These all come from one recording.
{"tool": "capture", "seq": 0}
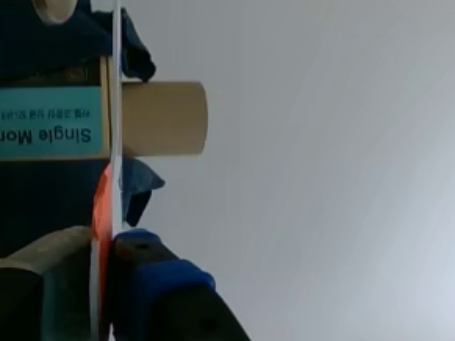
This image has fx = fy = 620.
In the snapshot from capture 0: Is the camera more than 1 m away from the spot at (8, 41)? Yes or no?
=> no
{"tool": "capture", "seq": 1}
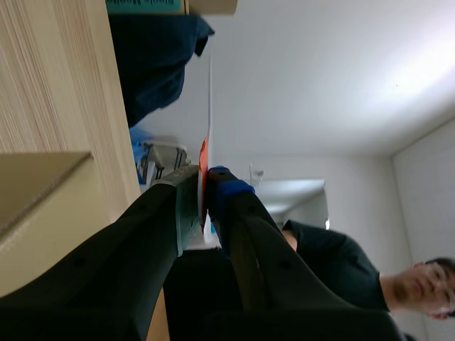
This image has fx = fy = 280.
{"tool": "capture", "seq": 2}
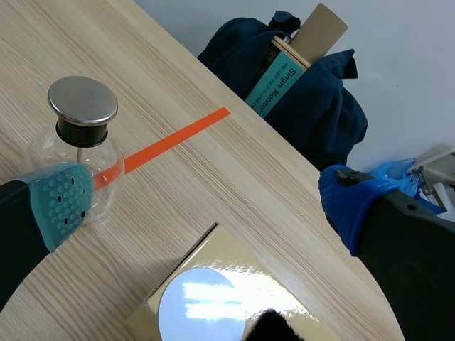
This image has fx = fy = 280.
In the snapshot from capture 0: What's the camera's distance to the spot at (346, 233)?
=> 1.50 m
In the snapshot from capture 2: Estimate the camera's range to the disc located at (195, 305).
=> 0.22 m
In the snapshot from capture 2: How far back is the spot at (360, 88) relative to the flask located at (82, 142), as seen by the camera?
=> 1.03 m
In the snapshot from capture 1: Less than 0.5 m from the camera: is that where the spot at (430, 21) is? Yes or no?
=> no
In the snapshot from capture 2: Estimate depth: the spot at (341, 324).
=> 0.39 m
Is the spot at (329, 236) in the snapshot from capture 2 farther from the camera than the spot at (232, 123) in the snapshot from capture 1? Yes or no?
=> no
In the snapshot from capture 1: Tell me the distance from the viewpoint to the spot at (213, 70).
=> 1.38 m
